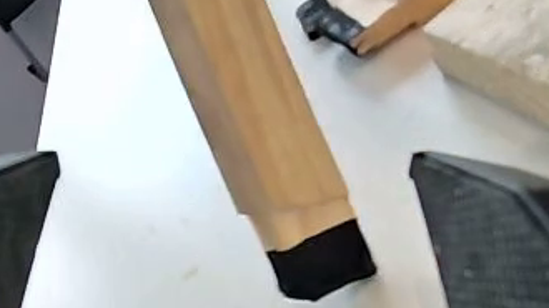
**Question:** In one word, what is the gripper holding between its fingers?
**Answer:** Nothing

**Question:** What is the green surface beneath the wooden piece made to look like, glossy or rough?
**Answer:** It's white, not green, and looks smooth.

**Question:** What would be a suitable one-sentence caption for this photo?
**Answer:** A wooden leg-like piece with a black end lies on a white table between two dark gripper fingers.

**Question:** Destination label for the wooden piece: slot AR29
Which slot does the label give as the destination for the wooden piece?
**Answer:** Slot AR29

